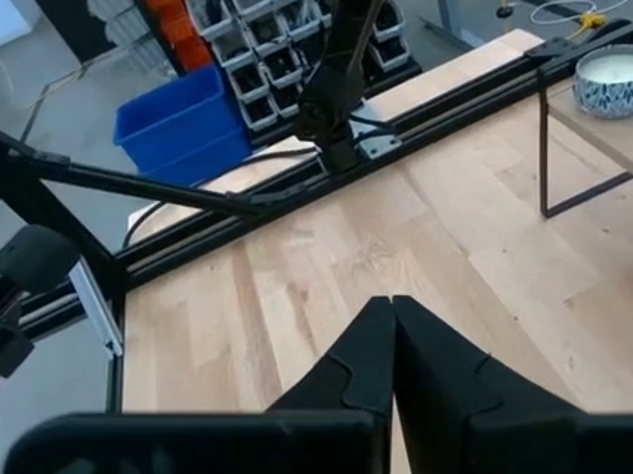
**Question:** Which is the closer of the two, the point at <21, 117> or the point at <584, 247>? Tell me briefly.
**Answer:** The closer one is the point at <584, 247>.

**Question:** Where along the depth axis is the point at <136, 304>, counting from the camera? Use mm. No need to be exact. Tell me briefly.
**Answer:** Close to 659 mm.

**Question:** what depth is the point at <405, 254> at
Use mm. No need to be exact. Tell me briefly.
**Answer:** Approximately 548 mm.

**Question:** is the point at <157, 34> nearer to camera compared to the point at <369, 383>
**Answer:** Nope

